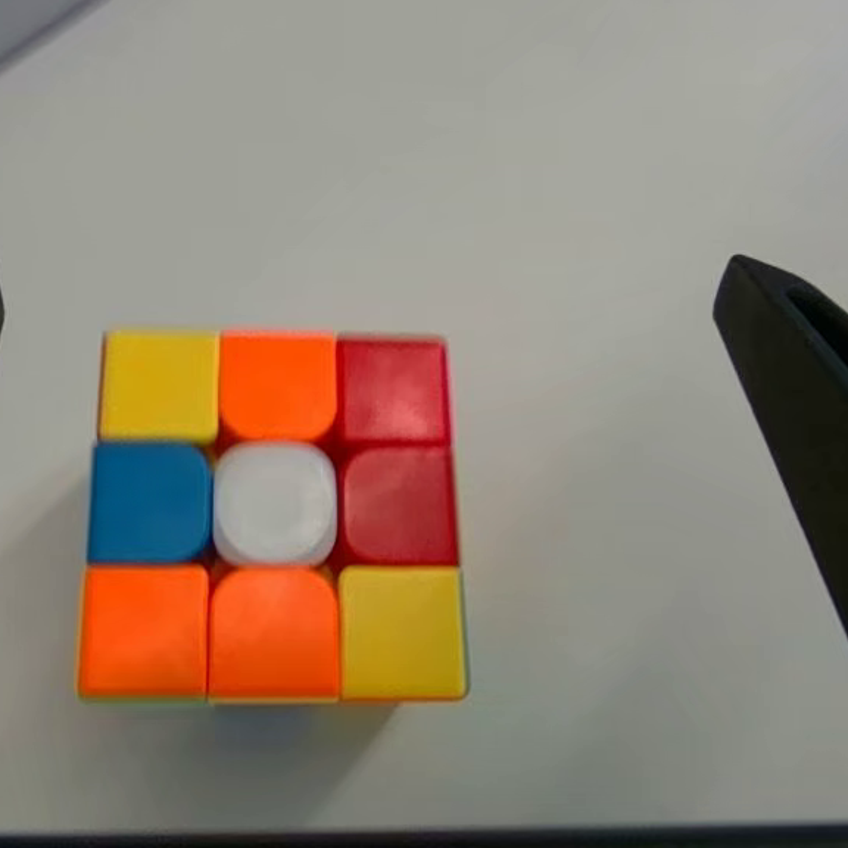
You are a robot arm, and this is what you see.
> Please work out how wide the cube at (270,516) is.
0.057 m
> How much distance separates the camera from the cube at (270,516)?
0.147 m
